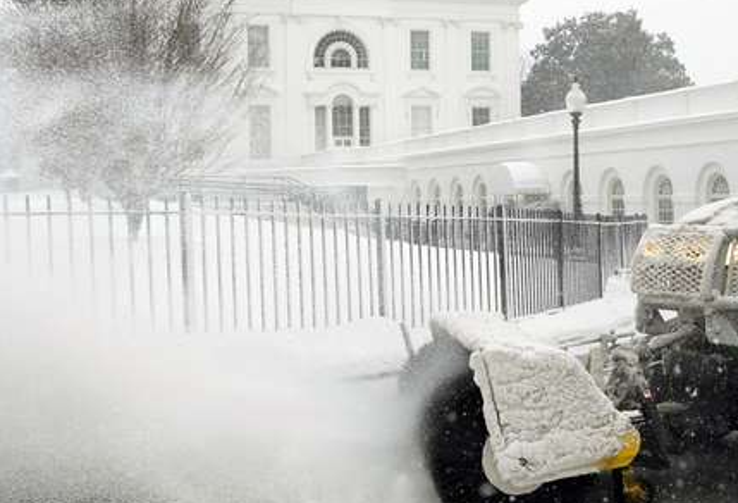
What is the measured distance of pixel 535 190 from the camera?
115 ft

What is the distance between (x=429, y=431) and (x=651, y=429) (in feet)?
3.66

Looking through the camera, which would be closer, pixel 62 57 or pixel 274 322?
pixel 274 322

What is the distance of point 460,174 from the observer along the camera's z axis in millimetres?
44721

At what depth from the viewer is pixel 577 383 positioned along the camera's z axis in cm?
481

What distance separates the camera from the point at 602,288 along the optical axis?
46.8 ft

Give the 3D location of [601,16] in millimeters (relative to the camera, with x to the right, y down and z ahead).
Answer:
(16712, -16953, 76969)

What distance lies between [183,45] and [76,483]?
48.9 ft

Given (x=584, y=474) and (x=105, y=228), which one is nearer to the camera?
(x=584, y=474)

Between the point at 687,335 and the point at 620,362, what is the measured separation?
47 cm

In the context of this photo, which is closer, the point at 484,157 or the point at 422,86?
the point at 484,157

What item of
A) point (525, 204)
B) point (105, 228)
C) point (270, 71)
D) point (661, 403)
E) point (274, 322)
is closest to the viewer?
point (661, 403)

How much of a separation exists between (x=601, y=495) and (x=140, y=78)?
16.3 m

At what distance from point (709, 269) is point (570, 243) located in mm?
8411

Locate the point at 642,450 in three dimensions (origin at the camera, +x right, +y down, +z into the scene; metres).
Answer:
(1.37, 1.00, 5.39)

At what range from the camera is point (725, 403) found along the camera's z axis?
18.5 ft

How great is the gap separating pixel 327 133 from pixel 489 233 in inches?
1973

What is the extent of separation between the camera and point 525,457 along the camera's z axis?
4.65m

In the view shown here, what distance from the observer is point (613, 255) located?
48.7 ft

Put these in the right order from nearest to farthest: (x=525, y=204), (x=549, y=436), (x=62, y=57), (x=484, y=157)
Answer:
1. (x=549, y=436)
2. (x=62, y=57)
3. (x=525, y=204)
4. (x=484, y=157)

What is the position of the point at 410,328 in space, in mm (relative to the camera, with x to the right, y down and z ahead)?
(463, 847, 12118)

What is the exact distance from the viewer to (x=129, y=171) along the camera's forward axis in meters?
19.5

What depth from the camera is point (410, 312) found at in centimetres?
1285
